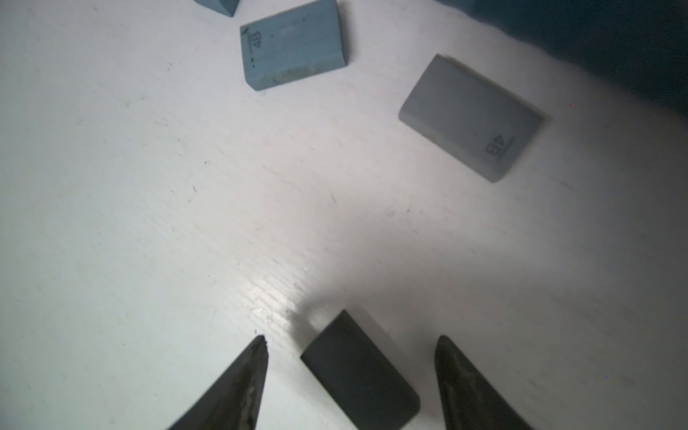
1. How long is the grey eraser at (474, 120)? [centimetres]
4.3 cm
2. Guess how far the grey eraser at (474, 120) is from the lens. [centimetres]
8.6 cm
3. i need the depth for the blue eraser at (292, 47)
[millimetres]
99 mm
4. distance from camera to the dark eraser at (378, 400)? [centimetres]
9.4 cm
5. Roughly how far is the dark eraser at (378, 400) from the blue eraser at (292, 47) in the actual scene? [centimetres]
13.6 cm
